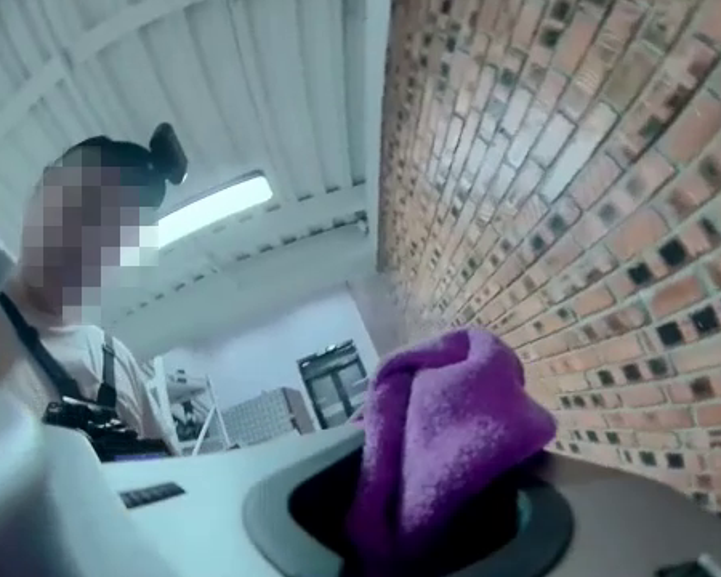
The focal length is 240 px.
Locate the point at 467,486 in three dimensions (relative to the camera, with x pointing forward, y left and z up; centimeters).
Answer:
(5.4, -2.9, -5.9)

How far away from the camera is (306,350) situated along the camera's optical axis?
594.5cm

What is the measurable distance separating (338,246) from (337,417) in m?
4.974

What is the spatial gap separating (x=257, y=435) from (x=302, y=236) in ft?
7.320

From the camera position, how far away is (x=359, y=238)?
230.4 cm

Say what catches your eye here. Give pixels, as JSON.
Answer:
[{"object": "purple cloth", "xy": [439, 438]}]

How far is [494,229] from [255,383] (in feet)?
19.129

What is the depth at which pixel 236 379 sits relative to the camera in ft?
17.132

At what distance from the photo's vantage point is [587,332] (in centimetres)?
39.3

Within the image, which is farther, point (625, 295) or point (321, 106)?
point (321, 106)

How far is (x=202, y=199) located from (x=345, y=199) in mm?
1112

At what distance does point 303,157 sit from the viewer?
164.1cm

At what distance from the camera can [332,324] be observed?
629.3cm

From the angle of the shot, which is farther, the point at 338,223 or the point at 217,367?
the point at 217,367

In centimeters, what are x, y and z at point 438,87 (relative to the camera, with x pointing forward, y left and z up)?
(60.9, -21.1, 63.7)

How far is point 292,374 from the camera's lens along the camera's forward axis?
5454mm

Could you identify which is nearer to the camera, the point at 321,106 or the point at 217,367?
the point at 321,106

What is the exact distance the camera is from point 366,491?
6.6 cm
